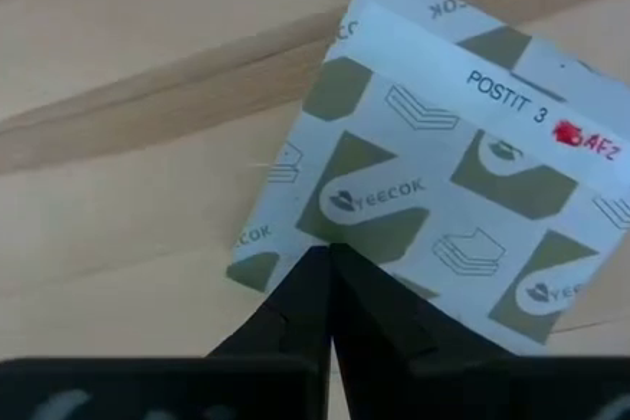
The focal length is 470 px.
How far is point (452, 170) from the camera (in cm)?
10.3
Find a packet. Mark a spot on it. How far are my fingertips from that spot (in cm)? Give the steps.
Where the fingertips would meet: pixel (326, 266), depth ≈ 11.0 cm
Packet: pixel (473, 202), depth ≈ 10.5 cm
Forward = object depth − fingertip depth = 10.5 − 11.0 = -0.5 cm
Right of the fingertips ≈ 3.3 cm
Down from the fingertips ≈ -1.5 cm
Distance = √(forward² + right² + down²) = √((-0.5)² + 3.3² + (-1.5)²) = 3.7 cm
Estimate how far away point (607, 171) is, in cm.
9.9
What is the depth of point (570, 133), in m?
0.098
